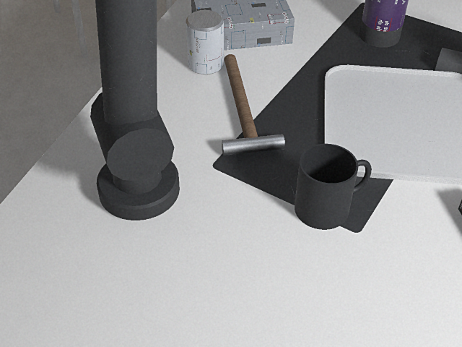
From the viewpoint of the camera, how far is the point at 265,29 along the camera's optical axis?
4.425 feet

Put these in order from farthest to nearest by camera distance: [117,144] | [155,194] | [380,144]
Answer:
[380,144]
[155,194]
[117,144]

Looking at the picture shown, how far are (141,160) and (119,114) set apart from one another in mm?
83

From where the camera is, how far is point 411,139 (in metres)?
1.169

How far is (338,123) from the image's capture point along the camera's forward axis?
120.0 centimetres

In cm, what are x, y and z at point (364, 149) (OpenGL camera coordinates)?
(23.9, 4.3, -115.1)

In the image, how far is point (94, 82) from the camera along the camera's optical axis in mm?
2485

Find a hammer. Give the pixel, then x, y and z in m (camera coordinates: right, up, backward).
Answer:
(246, 119), at (0.028, 0.098, -1.171)

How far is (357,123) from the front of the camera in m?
1.199

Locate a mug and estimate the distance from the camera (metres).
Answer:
[327, 197], 0.969 metres

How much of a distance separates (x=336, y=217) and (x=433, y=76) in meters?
0.469

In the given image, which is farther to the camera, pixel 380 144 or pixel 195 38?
pixel 195 38

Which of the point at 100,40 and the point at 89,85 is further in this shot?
the point at 89,85

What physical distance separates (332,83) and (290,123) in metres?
0.151

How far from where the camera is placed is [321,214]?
0.998m

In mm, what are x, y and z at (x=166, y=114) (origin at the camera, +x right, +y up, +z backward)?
(-123, 112, -1220)

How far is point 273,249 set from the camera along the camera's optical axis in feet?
3.271

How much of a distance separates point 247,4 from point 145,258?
65.5cm

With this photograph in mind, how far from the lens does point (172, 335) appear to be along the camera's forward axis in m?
0.891
